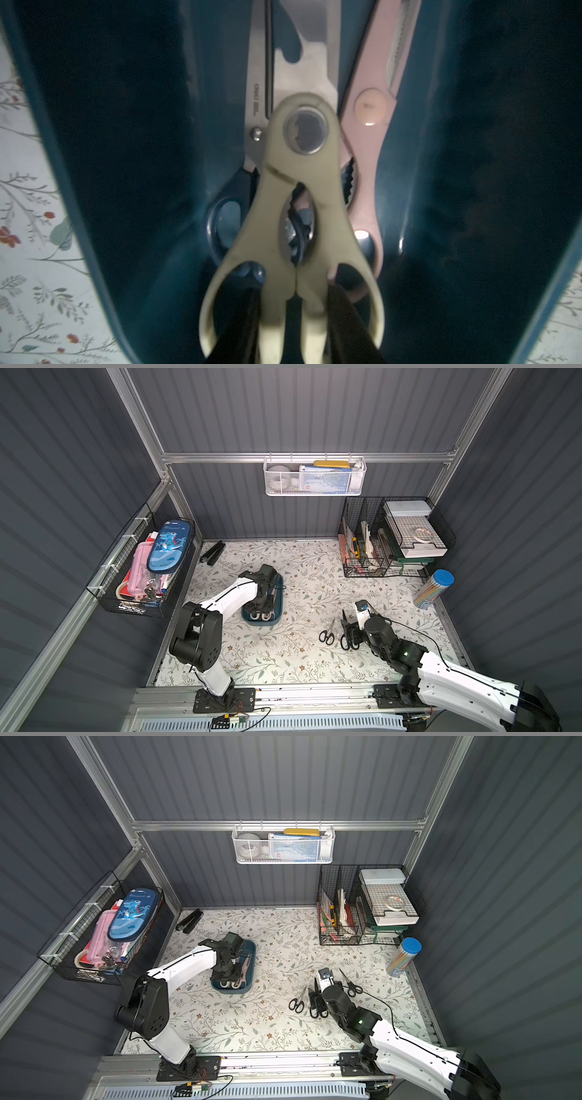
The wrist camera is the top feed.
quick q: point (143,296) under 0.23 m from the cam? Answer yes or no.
Yes.
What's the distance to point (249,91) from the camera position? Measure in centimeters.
11.3 cm, roughly.
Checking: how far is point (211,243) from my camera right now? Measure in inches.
5.5 in or so.
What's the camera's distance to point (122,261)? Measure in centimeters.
8.7 cm, roughly.
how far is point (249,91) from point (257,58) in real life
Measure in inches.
About 0.6 in.
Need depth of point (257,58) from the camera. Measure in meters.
It's 0.108 m away.
